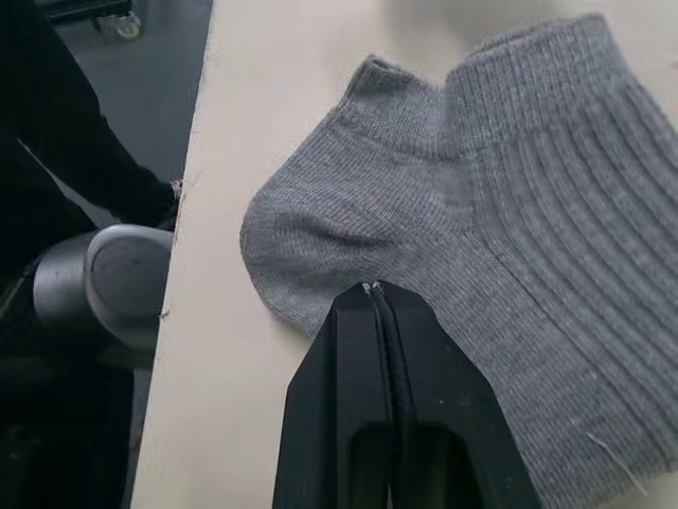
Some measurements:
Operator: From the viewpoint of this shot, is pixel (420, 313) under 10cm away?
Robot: yes
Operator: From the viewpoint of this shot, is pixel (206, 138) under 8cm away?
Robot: no
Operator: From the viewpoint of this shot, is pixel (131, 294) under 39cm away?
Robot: yes
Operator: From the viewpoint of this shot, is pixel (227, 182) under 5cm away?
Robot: no
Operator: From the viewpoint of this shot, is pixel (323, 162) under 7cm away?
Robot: no
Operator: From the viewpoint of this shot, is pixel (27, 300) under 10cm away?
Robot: no
